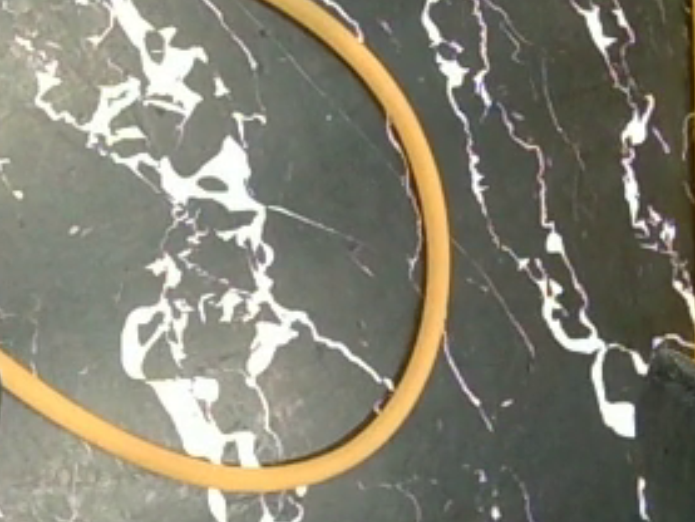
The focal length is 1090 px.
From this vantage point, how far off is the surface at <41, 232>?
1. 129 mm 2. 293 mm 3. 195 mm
2
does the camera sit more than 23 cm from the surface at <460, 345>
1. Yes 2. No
1
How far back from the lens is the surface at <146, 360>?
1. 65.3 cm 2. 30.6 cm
2
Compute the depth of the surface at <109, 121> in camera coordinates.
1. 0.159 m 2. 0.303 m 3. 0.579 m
2
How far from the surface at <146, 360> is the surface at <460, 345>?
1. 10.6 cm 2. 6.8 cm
1
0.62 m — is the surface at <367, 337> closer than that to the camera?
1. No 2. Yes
2
